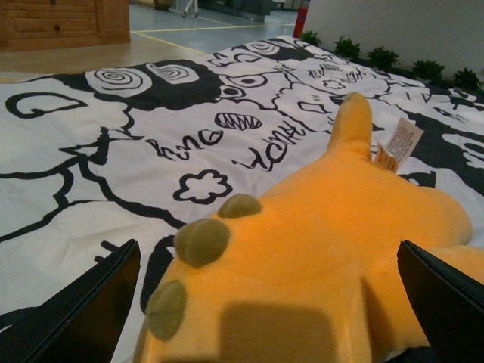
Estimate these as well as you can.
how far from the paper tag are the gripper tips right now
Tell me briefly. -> That's about 7.0 in.
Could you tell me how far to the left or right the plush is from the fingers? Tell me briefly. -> Roughly 1.0 in right.
